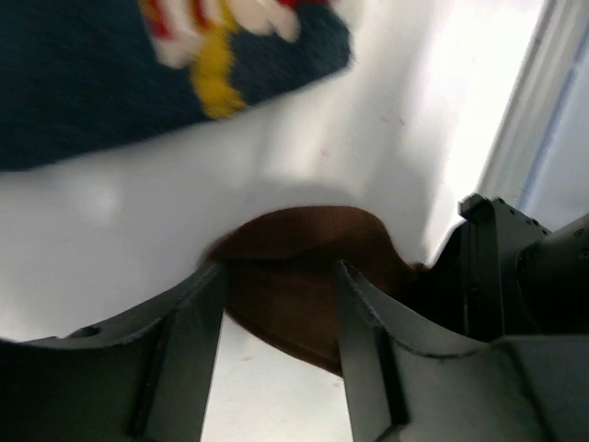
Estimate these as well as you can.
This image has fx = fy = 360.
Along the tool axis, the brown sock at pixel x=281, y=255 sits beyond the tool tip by 0.015 m.
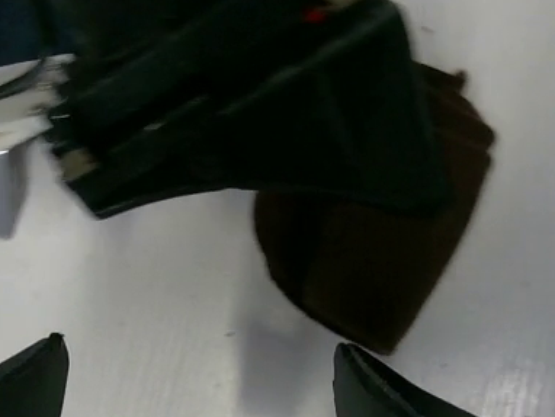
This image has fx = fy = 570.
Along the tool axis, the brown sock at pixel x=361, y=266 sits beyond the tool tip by 0.056 m.
